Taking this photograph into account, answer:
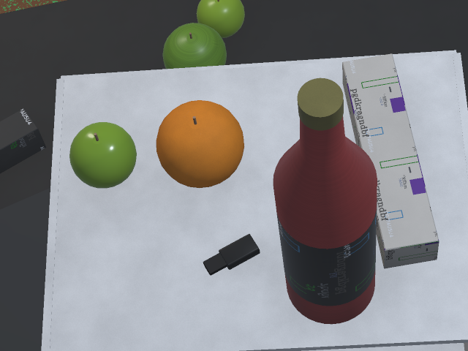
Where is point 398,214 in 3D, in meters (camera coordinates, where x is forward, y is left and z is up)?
(1.072, -0.139, -0.033)

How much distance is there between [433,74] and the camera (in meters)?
1.180

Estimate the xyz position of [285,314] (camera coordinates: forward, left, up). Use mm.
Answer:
(1080, -44, -118)

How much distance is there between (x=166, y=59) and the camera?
5.252 ft

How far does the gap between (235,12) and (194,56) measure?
0.095m

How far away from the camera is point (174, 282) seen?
1103 mm

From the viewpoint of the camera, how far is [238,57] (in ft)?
5.435

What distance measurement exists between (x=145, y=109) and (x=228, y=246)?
17.0 cm

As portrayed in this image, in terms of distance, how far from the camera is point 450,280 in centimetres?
108.1

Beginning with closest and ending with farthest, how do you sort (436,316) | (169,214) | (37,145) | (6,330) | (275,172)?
(275,172) → (436,316) → (169,214) → (6,330) → (37,145)

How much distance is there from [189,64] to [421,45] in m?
0.305

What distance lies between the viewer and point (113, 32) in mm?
1693

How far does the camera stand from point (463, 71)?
1.616 m

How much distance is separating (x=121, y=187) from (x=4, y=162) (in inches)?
18.79

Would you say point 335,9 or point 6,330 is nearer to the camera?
point 6,330

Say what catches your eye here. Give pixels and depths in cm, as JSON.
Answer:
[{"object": "bottle", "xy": [326, 211], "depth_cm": 89.9}]

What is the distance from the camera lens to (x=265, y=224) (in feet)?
3.679

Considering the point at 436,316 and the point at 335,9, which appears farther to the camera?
the point at 335,9
